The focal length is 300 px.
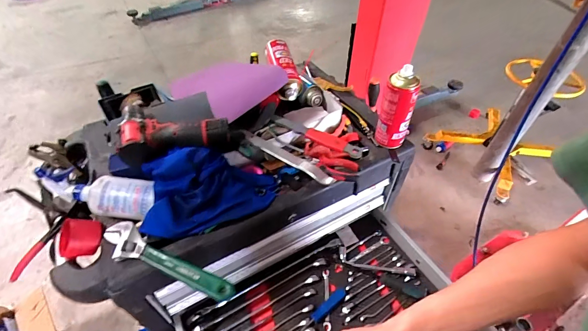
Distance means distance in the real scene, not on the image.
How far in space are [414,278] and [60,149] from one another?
887mm

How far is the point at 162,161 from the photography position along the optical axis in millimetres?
538

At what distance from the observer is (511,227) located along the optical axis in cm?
182.1

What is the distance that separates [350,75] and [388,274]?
167.4cm

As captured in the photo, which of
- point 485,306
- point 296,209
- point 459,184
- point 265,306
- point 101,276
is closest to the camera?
point 485,306

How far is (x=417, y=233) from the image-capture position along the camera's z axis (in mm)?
1818

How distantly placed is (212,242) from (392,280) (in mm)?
473

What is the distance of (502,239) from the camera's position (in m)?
1.713

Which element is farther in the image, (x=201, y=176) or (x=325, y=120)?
(x=325, y=120)

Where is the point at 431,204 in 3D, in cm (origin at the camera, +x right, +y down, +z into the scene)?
(89.5, 25.3, 195.9)

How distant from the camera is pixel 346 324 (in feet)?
2.310

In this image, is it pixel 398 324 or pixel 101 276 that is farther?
pixel 101 276

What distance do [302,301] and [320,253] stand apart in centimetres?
13.0

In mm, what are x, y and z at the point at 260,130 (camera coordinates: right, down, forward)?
(-74, -78, 671)

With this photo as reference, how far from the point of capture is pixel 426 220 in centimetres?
186.5

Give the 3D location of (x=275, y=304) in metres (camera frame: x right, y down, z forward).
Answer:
(-0.044, 0.338, 0.732)

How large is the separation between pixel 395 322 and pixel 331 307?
332 mm

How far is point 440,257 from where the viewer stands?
5.717 feet

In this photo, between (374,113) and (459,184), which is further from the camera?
(459,184)

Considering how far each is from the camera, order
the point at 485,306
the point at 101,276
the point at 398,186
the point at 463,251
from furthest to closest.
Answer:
the point at 463,251, the point at 398,186, the point at 101,276, the point at 485,306

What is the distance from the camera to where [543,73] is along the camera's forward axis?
4.800ft

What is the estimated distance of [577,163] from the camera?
32.1 centimetres

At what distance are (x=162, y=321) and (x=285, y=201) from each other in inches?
15.22
